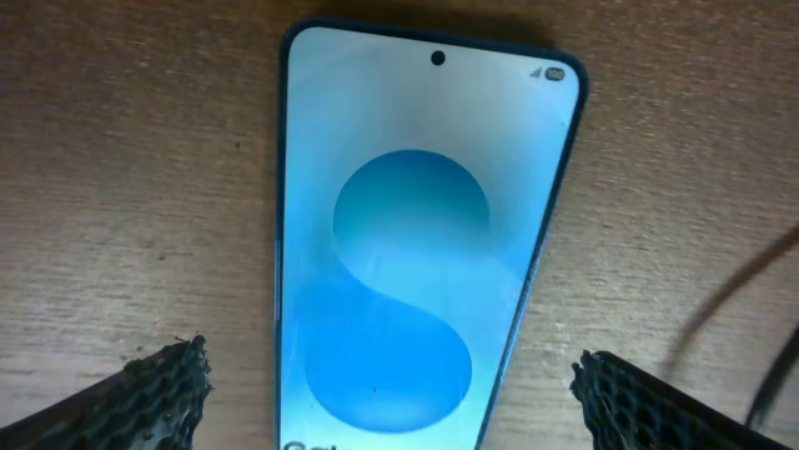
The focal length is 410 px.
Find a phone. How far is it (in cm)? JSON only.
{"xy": [428, 118], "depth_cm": 10.3}
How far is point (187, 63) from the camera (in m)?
0.106
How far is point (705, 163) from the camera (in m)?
0.117
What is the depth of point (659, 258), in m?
0.129
